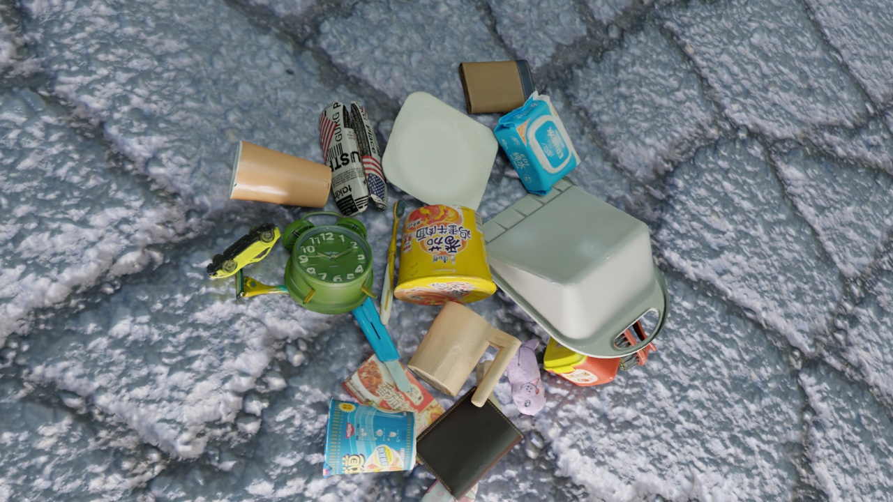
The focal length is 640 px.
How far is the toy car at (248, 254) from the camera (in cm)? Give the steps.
Edges: (210, 277), (278, 228)
Physical size ≈ 10.9 cm
Size in the image = √((278 − 210)² + (277 − 228)²) = 84 px
Distance = focal length × physical size ÷ size in the image = 640 × 10.9 ÷ 84 = 83.0 cm
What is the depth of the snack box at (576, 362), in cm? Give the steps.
Edges: (544, 355), (615, 376)
Physical size ≈ 10.8 cm
Size in the image = √((615 − 544)² + (376 − 355)²) = 74 px
Distance = focal length × physical size ÷ size in the image = 640 × 10.8 ÷ 74 = 93.4 cm
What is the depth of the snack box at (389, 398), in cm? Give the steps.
Edges: (361, 364), (426, 427)
Physical size ≈ 12.3 cm
Size in the image = √((426 − 361)² + (427 − 364)²) = 91 px
Distance = focal length × physical size ÷ size in the image = 640 × 12.3 ÷ 91 = 86.5 cm
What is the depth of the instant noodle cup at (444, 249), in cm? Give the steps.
Edges: (393, 288), (496, 288)
Physical size ≈ 14.0 cm
Size in the image = 496 − 393 = 103 px
Distance = focal length × physical size ÷ size in the image = 640 × 14.0 ÷ 103 = 87.0 cm
